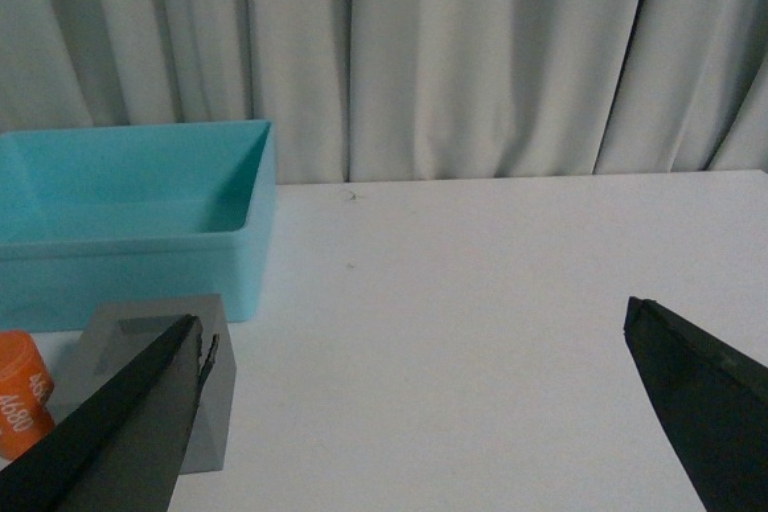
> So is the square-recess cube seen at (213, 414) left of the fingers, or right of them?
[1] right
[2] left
2
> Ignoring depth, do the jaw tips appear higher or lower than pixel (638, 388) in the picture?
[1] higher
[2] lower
1
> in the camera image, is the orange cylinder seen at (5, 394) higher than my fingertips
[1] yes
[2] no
2
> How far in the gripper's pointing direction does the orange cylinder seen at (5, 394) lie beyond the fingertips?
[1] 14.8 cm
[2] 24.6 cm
1
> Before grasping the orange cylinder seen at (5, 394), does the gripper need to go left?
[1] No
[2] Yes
2
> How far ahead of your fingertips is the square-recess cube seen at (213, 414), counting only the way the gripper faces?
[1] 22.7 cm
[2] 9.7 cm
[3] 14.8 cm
3
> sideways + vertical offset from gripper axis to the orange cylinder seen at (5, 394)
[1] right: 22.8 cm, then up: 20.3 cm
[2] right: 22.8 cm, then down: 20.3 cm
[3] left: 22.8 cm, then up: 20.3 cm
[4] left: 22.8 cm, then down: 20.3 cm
4
